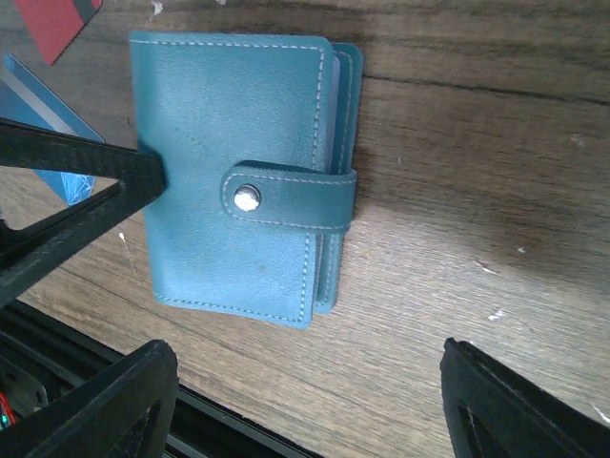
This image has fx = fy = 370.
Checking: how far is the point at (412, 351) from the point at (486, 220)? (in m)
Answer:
about 0.060 meters
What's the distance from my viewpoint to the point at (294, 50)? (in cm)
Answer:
about 11.4 centimeters
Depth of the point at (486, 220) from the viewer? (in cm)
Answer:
about 12.4 centimeters
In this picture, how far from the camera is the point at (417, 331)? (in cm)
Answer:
about 14.5 centimeters
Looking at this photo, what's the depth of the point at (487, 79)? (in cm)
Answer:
about 11.3 centimeters
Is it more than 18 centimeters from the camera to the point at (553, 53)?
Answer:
no
